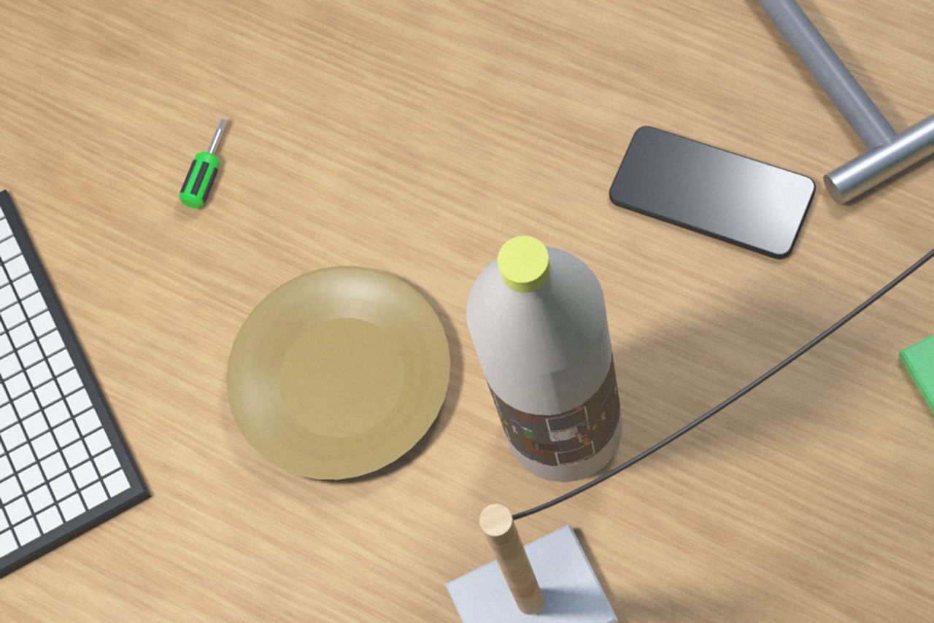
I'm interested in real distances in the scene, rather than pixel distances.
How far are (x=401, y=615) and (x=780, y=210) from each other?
0.424 meters

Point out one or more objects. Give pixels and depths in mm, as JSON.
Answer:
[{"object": "screwdriver", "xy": [202, 173], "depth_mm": 1411}, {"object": "phone", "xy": [713, 192], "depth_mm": 1361}]

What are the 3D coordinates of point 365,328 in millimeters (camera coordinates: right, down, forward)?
(-79, 13, 1360)

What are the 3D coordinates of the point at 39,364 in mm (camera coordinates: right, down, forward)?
(-336, 42, 1371)

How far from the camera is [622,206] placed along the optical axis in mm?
1372

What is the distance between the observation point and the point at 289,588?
50.92 inches

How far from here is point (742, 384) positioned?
4.290ft

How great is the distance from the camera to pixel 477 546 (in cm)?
128.7

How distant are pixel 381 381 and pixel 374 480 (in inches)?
3.08

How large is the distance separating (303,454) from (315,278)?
0.470 ft

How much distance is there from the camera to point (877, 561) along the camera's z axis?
124.5 cm

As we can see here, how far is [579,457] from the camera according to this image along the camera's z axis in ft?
4.091

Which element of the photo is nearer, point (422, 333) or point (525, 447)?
point (525, 447)

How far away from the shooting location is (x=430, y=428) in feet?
4.352

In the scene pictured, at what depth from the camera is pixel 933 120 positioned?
134.1cm

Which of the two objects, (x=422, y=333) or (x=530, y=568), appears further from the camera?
(x=422, y=333)

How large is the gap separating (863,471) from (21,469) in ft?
2.085
